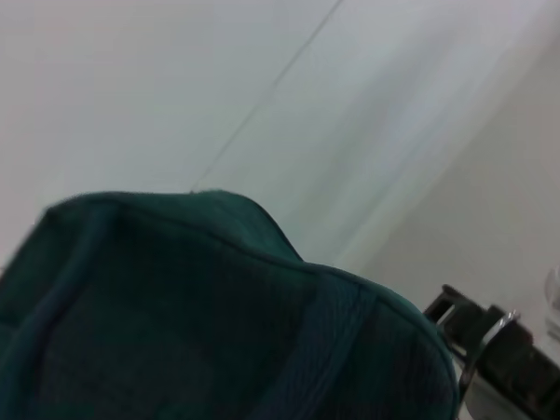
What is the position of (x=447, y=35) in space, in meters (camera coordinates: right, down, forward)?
(0.279, -0.291, 0.963)

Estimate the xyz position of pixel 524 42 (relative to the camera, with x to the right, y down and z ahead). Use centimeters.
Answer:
(56.8, -39.2, 135.2)

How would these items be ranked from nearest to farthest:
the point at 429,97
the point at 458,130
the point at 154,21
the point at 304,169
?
1. the point at 154,21
2. the point at 304,169
3. the point at 429,97
4. the point at 458,130

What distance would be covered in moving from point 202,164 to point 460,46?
0.628 metres

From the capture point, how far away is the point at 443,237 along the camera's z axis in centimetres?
159.5

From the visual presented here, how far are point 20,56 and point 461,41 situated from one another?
0.835 m

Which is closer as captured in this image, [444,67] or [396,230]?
[444,67]

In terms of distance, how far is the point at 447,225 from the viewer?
1596 millimetres

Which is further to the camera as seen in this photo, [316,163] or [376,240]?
[376,240]

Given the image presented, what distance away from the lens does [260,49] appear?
59.0 cm

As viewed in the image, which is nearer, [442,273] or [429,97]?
[429,97]

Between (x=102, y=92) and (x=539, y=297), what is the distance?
1386 millimetres

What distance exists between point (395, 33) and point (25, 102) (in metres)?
0.551

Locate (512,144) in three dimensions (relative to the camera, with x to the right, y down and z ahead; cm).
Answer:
(63.3, -17.8, 157.5)

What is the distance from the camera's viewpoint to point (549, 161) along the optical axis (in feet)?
5.076

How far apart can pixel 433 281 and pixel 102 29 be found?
4.365ft

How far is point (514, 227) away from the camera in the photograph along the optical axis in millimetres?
1555

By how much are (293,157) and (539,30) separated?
0.909 m

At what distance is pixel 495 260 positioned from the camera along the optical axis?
155.8 cm

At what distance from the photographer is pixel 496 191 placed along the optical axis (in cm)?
157.5

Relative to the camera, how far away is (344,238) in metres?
1.267

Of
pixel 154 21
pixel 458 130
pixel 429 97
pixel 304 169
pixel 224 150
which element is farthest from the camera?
pixel 458 130

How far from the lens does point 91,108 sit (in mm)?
465
